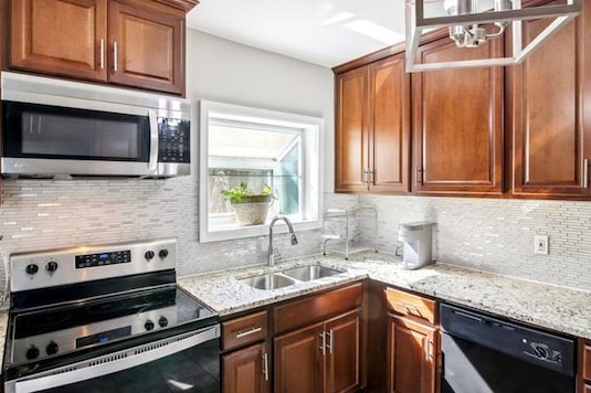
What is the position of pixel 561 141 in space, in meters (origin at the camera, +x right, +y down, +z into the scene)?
(1.35, -0.28, 1.79)

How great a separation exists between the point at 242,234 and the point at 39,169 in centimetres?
129

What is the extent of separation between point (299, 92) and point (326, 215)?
3.39 ft

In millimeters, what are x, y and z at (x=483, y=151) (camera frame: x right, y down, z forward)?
(1107, -266, 2086)

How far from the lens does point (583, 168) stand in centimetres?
172

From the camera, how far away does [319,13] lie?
1.99 meters

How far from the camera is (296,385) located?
208 cm

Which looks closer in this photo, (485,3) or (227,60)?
(485,3)

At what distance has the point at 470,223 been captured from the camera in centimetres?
248

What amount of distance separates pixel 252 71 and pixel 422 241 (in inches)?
66.9

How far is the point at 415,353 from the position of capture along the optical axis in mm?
2134

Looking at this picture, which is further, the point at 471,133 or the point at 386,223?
the point at 386,223

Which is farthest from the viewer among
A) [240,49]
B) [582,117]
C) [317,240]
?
[317,240]

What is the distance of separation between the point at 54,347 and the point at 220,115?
1.59m

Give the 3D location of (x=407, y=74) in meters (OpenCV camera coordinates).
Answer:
(0.77, -0.85, 2.43)

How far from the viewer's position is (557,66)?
179 cm

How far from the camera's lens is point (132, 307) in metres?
1.79

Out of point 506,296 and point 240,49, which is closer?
point 506,296

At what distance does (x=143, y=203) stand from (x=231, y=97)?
2.99 ft

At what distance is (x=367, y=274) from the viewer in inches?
94.4

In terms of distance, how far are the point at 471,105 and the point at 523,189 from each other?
571 millimetres

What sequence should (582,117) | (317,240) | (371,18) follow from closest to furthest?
(582,117), (371,18), (317,240)

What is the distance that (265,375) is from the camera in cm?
192
